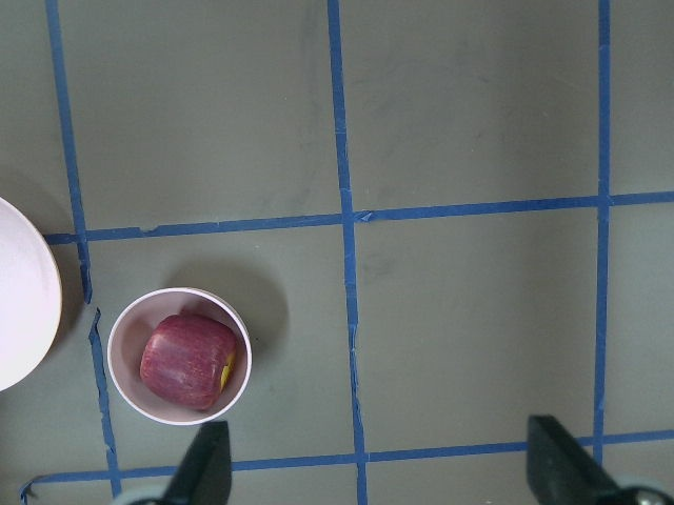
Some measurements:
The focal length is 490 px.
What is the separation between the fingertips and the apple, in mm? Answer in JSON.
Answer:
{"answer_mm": 266}
